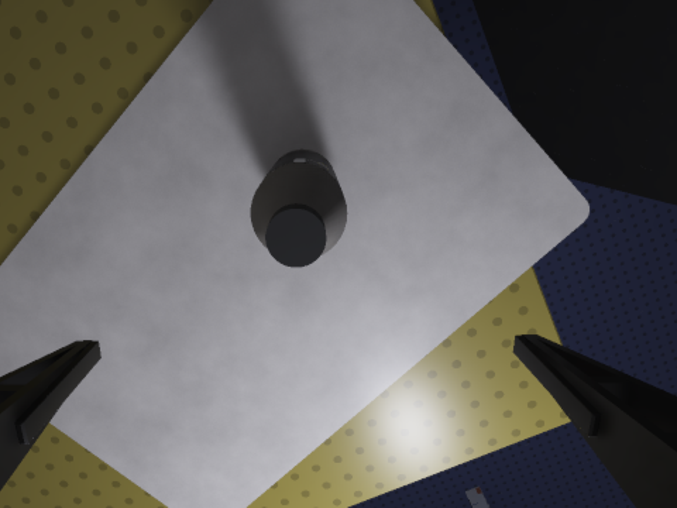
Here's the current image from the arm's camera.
Prompt: Is it the bottle at (x=298, y=222) or the spot at (x=145, y=0) that's farther from the camera?
Response: The spot at (x=145, y=0)

Prompt: What is the depth value of the spot at (x=340, y=350)?
Response: 18 in

Prompt: depth of the spot at (x=522, y=479)
Response: 63 in

